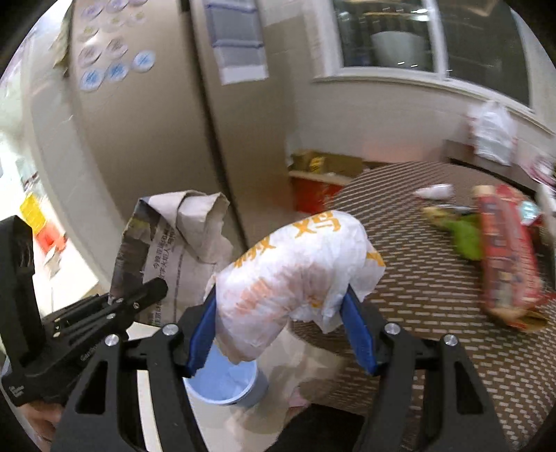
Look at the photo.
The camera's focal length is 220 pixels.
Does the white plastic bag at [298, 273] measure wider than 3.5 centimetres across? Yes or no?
Yes
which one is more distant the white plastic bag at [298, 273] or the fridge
The fridge
